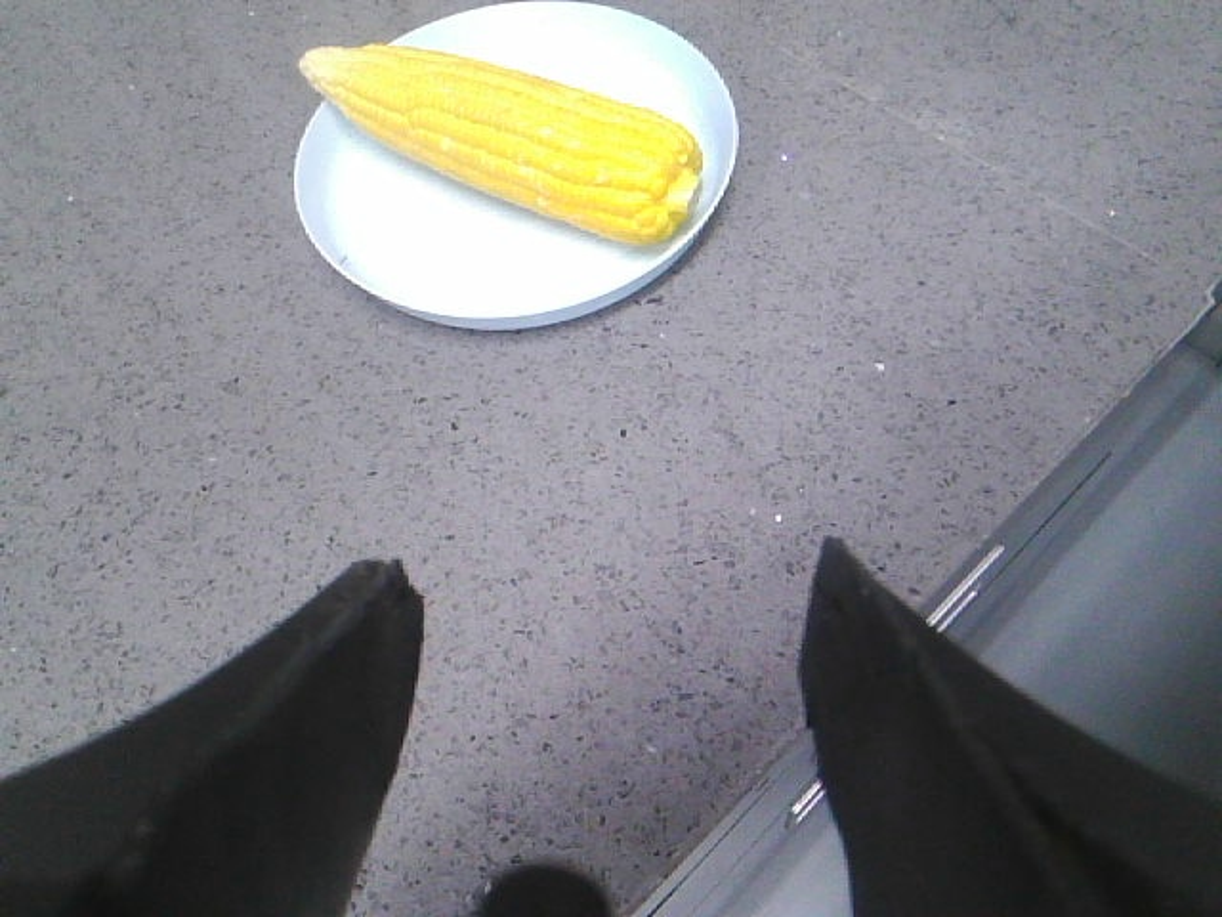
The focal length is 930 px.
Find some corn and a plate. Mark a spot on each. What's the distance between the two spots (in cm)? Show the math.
Corn: at (600, 163), depth ≈ 34.5 cm
Plate: at (455, 256), depth ≈ 37.9 cm
Difference across the image ≈ 6.6 cm
Depth difference = 37.9 - 34.5 = 3.4 cm
Straight-line distance = sqrt(difference across the image^2 + depth difference^2) = sqrt(6.6^2 + 3.4^2) = 7.4 cm
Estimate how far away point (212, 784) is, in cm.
7.2
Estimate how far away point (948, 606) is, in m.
0.299
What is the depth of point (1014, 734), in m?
0.079
